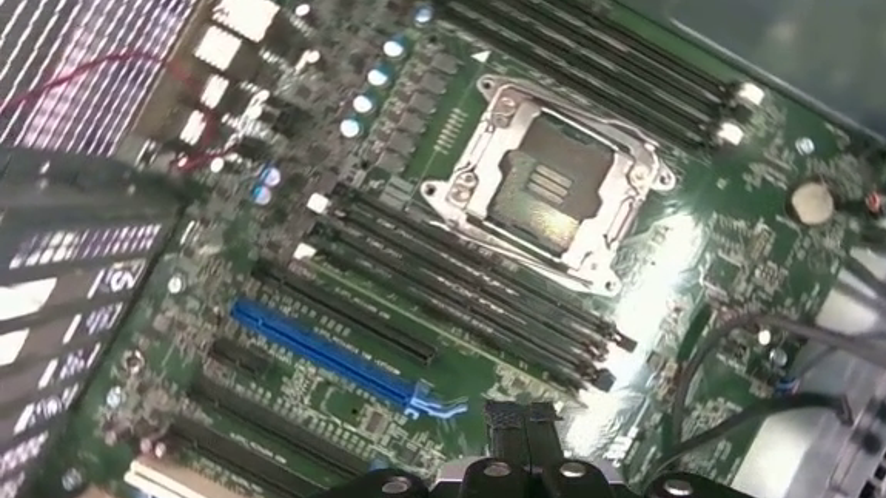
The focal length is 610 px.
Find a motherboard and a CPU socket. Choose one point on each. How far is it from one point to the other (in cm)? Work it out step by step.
Motherboard: pixel (504, 191), depth ≈ 28.3 cm
CPU socket: pixel (552, 179), depth ≈ 28.5 cm
Offset across the image ≈ 2.3 cm
Depth offset = 28.5 - 28.3 = 0.2 cm
Total distance = sqrt(offset across the image^2 + depth offset^2) = sqrt(2.3^2 + 0.2^2) = 2.3 cm
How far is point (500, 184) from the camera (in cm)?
28.3
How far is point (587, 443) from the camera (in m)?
0.285
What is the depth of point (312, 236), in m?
0.276
